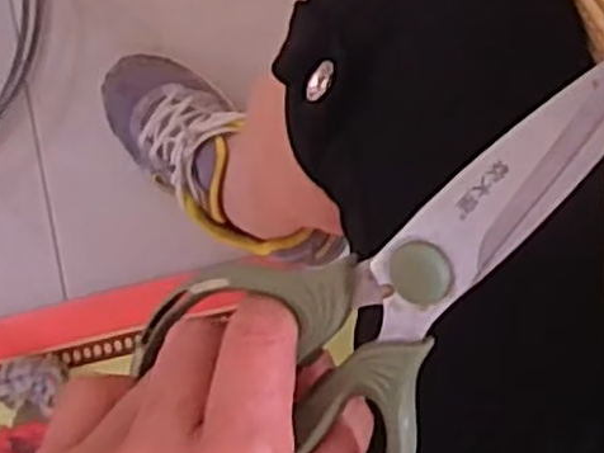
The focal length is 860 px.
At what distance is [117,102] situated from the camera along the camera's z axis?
78.2cm

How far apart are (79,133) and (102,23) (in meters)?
0.10

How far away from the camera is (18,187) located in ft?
2.82

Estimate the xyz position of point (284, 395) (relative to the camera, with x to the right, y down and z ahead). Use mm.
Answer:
(-4, 46, 241)

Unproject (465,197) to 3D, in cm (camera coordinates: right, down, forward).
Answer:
(4.2, -0.7, 21.7)

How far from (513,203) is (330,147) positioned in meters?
0.15

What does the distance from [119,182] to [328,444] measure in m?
0.64

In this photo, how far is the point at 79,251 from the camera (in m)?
0.87

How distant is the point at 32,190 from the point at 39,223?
3.2 cm

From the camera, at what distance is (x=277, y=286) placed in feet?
0.83

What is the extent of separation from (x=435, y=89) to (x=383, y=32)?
0.107 ft

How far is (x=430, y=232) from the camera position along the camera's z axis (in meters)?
0.22

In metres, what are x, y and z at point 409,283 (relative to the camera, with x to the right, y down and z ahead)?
(0.029, 0.015, 0.230)

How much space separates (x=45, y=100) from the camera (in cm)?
84.2

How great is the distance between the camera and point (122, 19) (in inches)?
32.44

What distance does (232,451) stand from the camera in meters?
0.23

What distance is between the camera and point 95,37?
0.83 m

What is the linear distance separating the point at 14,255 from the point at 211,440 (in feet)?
2.22
